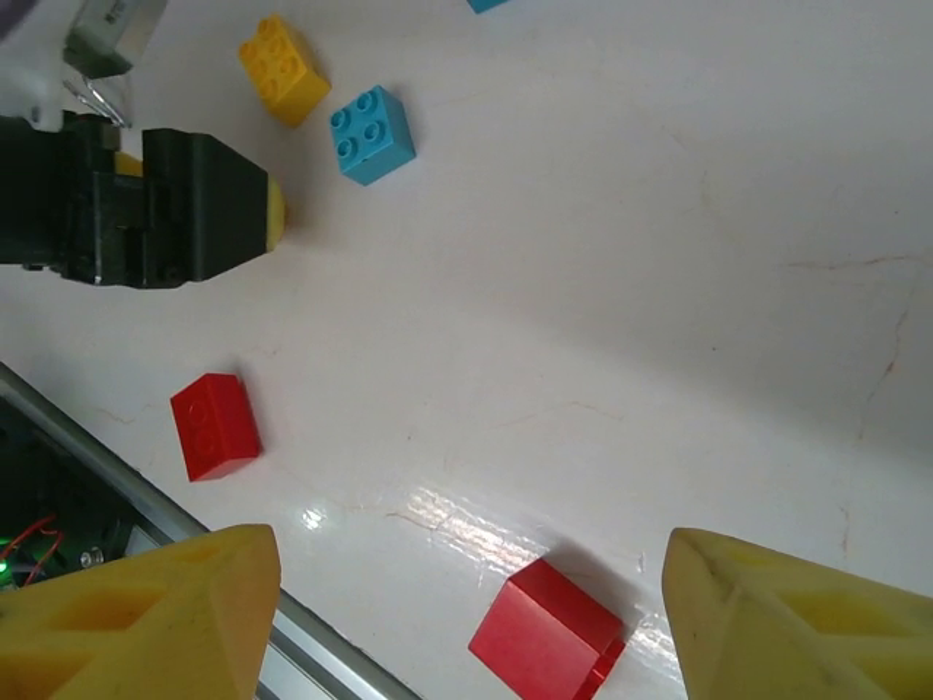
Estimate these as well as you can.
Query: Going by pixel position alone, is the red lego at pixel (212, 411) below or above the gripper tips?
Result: In the image, the red lego at pixel (212, 411) is above the gripper tips.
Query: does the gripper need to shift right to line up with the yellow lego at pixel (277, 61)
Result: No.
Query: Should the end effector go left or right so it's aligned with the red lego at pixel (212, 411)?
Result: Left, no doubt.
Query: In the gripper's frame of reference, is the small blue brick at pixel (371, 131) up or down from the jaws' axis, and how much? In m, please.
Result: The up/down offset of the small blue brick at pixel (371, 131) from the tool axis, in the end effector's frame, is 0.044 m up.
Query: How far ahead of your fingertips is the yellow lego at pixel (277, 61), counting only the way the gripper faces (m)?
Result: The yellow lego at pixel (277, 61) is 0.261 m ahead.
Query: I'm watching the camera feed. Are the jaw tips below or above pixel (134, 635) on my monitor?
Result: In the picture, the jaw tips are above pixel (134, 635).
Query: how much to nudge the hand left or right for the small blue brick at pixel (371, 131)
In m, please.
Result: 0.046 m left to line up with the small blue brick at pixel (371, 131).
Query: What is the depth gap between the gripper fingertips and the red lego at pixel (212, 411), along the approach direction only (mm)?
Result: Something like 174 mm.
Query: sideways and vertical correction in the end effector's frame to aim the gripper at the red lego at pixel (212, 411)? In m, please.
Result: In the gripper's frame, pointing the fingers straight at the red lego at pixel (212, 411) calls for a shift of 0.131 m left and 0.086 m down.
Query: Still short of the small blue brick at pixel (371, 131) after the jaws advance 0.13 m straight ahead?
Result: Yes.
